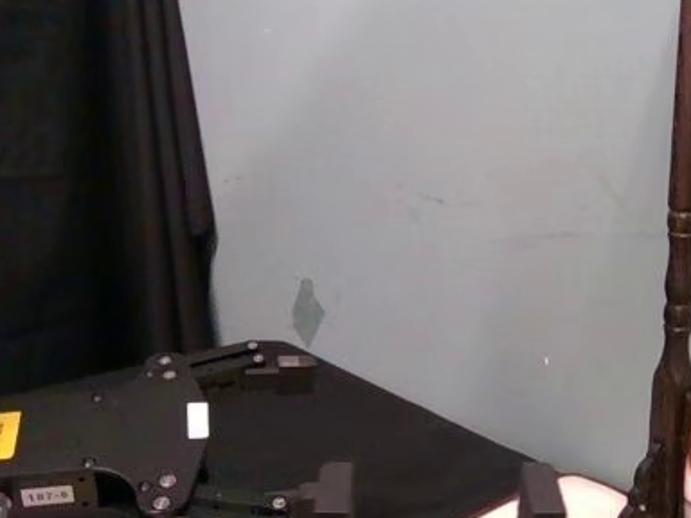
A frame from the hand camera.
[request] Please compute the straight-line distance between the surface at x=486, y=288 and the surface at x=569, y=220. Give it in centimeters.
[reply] 9.9 cm
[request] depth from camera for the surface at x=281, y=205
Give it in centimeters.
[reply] 77.1 cm
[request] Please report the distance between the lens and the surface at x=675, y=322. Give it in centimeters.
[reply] 28.8 cm
